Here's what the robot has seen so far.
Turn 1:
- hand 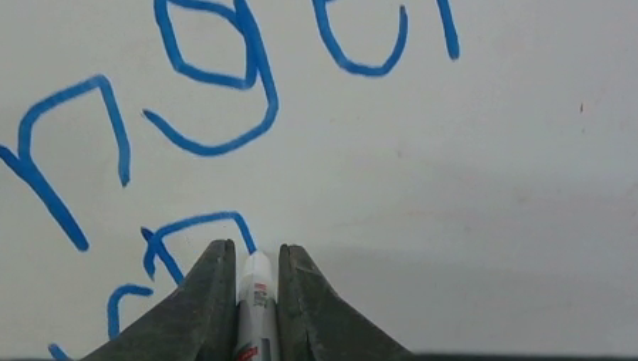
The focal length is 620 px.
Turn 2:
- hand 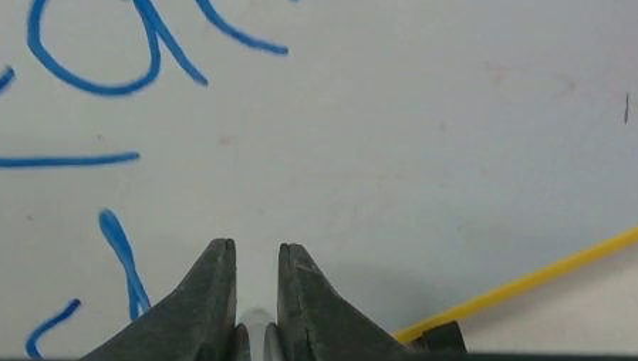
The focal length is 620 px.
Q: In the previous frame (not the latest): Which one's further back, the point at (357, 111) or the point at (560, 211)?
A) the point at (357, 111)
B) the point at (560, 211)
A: B
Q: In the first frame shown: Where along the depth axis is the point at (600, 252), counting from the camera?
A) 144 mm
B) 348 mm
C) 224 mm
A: C
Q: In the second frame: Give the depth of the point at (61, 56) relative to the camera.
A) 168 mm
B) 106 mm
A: A
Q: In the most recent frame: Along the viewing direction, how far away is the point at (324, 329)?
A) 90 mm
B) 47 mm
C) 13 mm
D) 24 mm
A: A
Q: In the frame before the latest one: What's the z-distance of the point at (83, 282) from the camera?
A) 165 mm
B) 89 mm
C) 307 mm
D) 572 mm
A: A
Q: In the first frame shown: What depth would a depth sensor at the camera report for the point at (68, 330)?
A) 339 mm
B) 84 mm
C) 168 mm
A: C
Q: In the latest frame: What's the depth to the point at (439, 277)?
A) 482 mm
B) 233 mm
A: B
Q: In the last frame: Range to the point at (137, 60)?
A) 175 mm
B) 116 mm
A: A
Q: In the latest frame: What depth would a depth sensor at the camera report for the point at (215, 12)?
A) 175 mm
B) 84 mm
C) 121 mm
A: A
